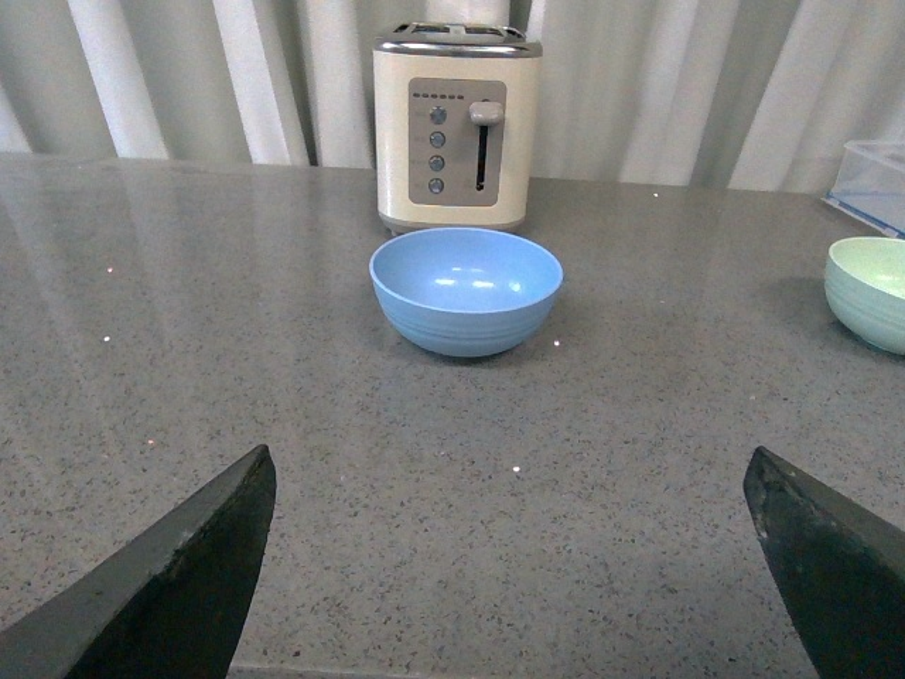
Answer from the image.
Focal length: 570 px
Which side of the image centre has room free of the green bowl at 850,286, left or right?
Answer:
left
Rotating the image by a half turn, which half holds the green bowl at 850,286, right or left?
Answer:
left
